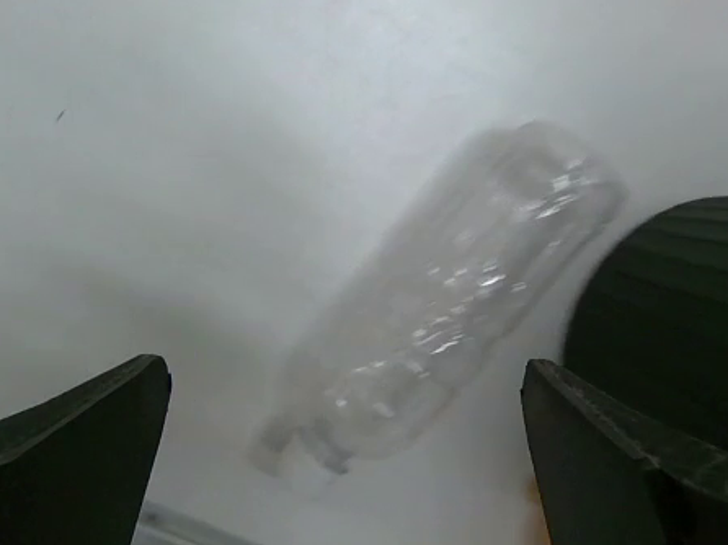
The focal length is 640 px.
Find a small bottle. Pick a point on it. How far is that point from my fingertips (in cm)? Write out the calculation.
Where the fingertips would meet: pixel (341, 372), depth ≈ 14.9 cm
Small bottle: pixel (412, 330), depth ≈ 30.3 cm
Forward = object depth - fingertip depth = 30.3 - 14.9 = 15.4 cm
Right of the fingertips ≈ 2.8 cm
Down from the fingertips ≈ -0.2 cm
Straight-line distance = √(forward² + right² + down²) = √(15.4² + 2.8² + (-0.2)²) = 15.7 cm
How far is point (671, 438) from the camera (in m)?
0.095
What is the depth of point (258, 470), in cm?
34.9
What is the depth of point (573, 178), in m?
0.339
